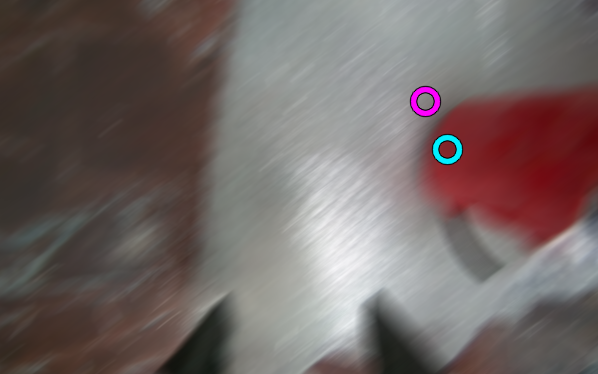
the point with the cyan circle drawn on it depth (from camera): 15.0 centimetres
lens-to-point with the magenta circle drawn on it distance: 16.5 centimetres
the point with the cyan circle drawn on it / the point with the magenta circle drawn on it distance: 4.2 centimetres
